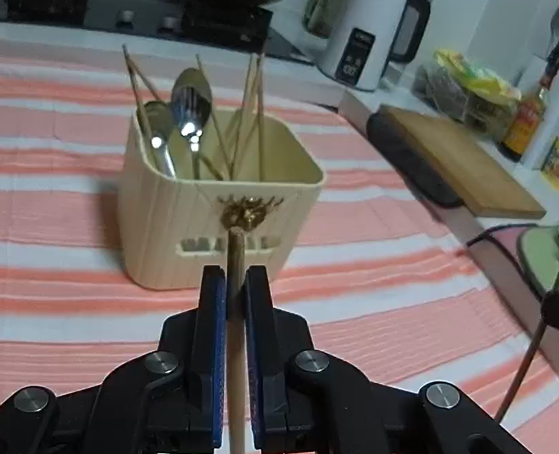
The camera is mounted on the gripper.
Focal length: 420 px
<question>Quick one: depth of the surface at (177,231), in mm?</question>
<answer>Its depth is about 324 millimeters.</answer>
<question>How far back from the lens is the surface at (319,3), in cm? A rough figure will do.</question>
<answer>It's 117 centimeters away.</answer>
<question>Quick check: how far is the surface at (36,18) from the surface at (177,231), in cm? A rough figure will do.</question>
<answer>My estimate is 61 centimeters.</answer>
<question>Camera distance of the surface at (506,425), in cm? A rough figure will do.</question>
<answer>Close to 36 centimeters.</answer>
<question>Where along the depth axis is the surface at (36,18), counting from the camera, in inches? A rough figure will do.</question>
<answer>Depth: 24 inches.</answer>
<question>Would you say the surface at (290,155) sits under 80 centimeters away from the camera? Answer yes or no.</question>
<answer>Yes.</answer>
